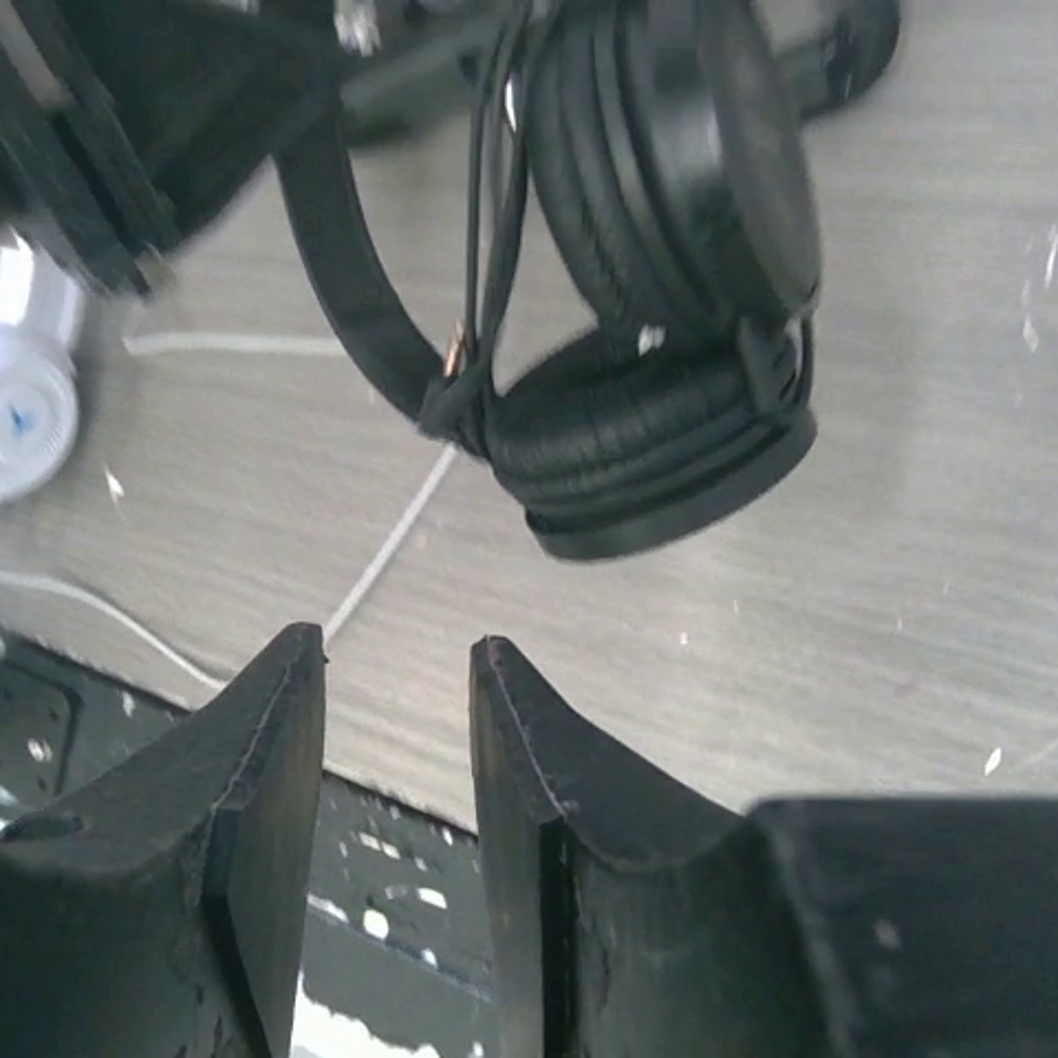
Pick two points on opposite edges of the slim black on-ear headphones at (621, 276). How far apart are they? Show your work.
True span ≈ 9.3 cm
Edge pixels: (487, 62), (758, 496)
Span in pixels = √((758 − 487)² + (496 − 62)²) = 512 px
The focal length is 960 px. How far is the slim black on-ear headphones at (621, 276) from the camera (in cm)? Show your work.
Distance from the camera = focal length × true span ÷ span in pixels = 960 × 9.3 ÷ 512 = 17.4 cm
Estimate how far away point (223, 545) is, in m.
0.483
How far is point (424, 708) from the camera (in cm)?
42.8
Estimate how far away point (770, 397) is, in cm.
17.3
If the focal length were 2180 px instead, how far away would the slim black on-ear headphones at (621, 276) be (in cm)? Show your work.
Distance from the camera = focal length × true span ÷ span in pixels = 2180 × 9.3 ÷ 512 = 39.6 cm
